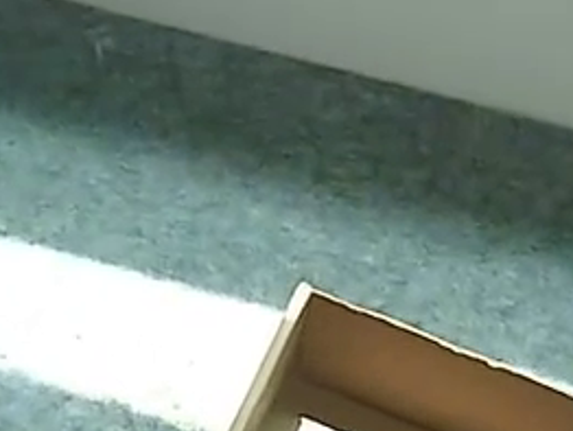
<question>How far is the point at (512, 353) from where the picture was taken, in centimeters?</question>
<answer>42.8 centimeters</answer>
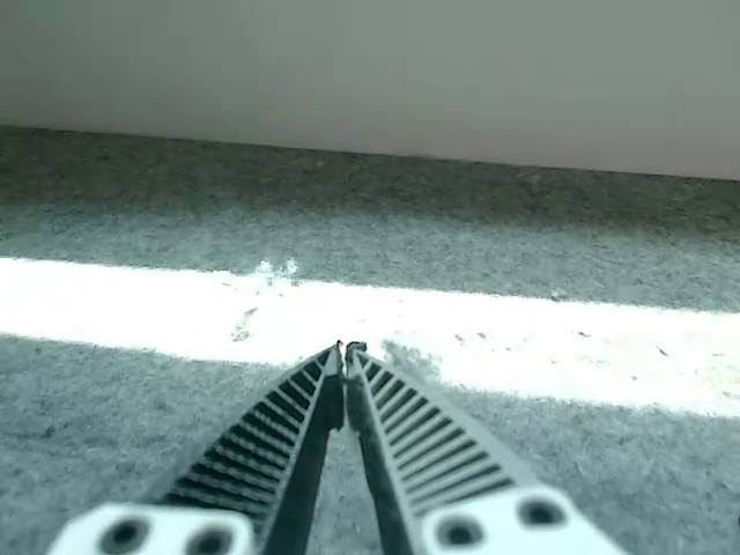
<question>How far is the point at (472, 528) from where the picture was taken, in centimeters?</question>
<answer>7.4 centimeters</answer>
